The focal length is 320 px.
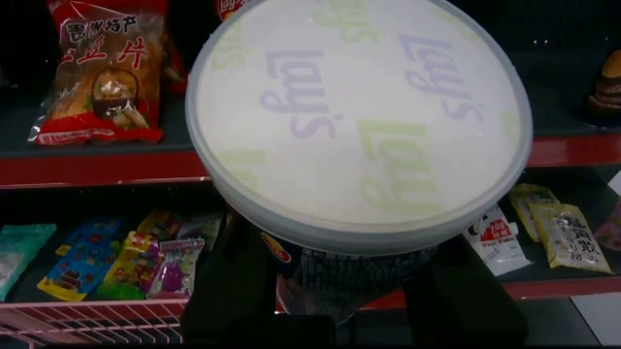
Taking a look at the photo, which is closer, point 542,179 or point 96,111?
point 96,111

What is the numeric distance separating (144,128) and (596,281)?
3.188 feet

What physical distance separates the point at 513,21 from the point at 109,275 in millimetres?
1002

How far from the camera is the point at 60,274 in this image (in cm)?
71.9

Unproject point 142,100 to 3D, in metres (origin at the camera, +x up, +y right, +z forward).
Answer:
(0.107, -0.230, 0.427)

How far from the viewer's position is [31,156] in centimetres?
41.1

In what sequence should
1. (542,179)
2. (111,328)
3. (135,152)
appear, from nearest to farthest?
1. (135,152)
2. (111,328)
3. (542,179)

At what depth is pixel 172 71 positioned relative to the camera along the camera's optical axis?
1.724 ft

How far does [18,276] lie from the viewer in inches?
30.61

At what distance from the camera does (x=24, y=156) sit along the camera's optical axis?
41.1cm

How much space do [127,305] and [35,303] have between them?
0.12 metres

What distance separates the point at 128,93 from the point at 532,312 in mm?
1284

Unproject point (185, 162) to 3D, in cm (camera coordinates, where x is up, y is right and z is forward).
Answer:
(2.1, -16.0, 40.0)

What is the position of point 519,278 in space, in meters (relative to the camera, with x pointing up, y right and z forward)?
(-0.226, 0.468, 0.714)

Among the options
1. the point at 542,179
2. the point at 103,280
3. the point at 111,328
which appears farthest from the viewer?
the point at 542,179

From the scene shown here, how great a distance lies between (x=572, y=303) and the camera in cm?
106.6

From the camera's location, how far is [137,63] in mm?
436

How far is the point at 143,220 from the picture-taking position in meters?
0.81

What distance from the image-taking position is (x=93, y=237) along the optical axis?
2.570ft

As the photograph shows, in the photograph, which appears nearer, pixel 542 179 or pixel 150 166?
pixel 150 166

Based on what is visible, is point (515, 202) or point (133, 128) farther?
point (515, 202)

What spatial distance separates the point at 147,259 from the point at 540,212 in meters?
0.97

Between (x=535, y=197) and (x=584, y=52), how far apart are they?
0.37 metres
